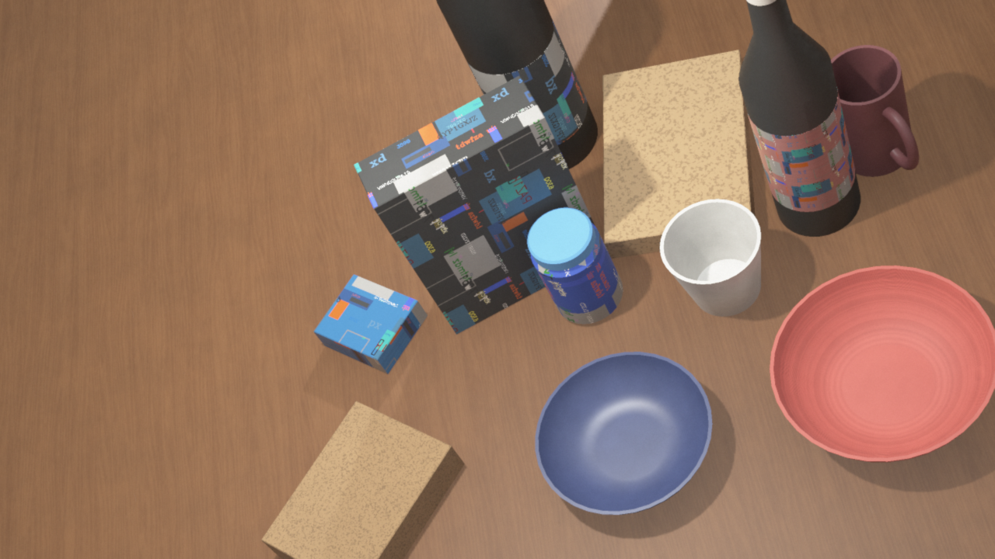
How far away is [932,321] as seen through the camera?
130.1 centimetres

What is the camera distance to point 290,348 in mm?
1520

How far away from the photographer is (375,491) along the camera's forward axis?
4.447 ft

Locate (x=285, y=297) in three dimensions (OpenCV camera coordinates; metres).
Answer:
(-0.212, 0.018, 1.557)

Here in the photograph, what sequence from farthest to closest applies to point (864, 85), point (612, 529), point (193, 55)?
1. point (193, 55)
2. point (864, 85)
3. point (612, 529)

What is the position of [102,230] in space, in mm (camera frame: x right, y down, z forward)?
(-428, -53, 1690)

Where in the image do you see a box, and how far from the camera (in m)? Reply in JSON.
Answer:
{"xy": [371, 324], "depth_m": 1.468}

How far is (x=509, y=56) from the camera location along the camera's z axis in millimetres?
1393

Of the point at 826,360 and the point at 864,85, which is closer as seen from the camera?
the point at 826,360

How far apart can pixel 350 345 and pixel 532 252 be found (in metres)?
0.215

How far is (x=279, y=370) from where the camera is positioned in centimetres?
150.9

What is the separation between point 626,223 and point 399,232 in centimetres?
22.9

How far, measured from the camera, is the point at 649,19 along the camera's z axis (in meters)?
1.605

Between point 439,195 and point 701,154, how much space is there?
28.0cm

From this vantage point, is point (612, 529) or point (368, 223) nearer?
point (612, 529)

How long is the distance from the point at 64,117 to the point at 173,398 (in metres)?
0.454

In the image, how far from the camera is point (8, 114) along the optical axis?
6.058 feet

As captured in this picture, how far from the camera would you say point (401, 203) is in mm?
1309
